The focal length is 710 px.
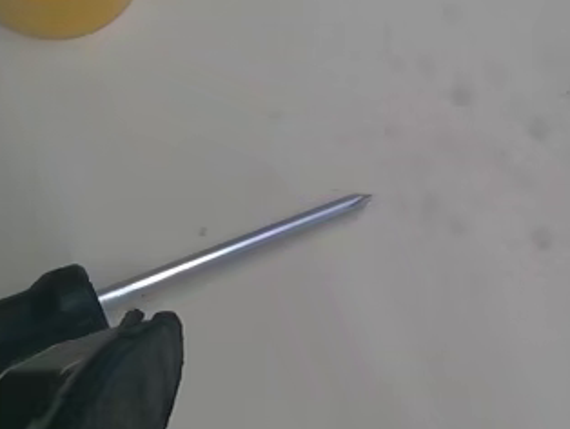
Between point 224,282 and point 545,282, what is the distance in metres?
0.089

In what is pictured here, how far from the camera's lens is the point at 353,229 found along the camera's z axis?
19.4 cm

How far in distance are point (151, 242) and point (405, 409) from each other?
0.076 metres

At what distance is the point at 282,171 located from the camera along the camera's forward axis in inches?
7.79

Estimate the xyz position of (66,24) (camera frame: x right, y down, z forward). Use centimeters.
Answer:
(-5.8, -5.1, 20.5)

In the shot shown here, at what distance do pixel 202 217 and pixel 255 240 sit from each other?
1.5 cm

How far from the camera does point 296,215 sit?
19.3 centimetres

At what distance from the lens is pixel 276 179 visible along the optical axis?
19.7cm

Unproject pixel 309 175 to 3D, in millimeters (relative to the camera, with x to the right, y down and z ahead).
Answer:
(7, -11, 199)

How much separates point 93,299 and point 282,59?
3.45 inches

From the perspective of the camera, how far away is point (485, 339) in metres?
0.185

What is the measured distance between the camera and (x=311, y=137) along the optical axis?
0.203 m

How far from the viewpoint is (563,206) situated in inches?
8.05

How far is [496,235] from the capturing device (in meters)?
0.199

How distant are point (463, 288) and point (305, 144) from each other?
2.33 inches

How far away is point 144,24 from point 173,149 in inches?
1.56

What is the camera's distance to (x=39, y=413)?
6.7 centimetres

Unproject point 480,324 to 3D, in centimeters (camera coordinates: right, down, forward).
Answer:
(5.3, 3.0, 18.7)
